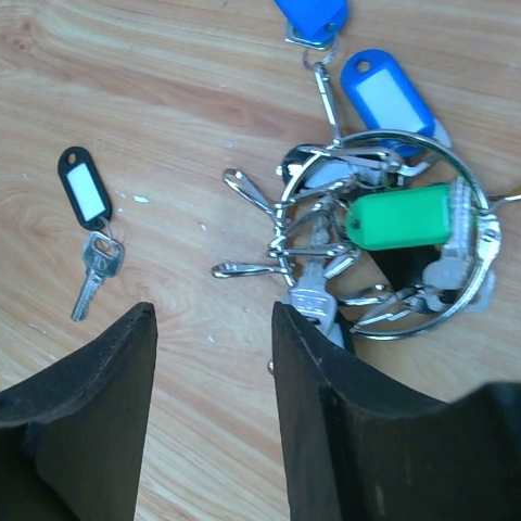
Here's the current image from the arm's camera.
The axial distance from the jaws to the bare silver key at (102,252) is 7.8 cm.
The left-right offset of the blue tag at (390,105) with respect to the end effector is 7.4 cm to the right.
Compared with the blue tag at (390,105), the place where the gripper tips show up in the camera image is lower.
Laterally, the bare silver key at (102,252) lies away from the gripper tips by 5.4 cm to the left.
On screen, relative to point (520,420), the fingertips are higher.
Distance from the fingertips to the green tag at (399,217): 8.9 cm.
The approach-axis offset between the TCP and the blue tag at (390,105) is 8.0 cm.
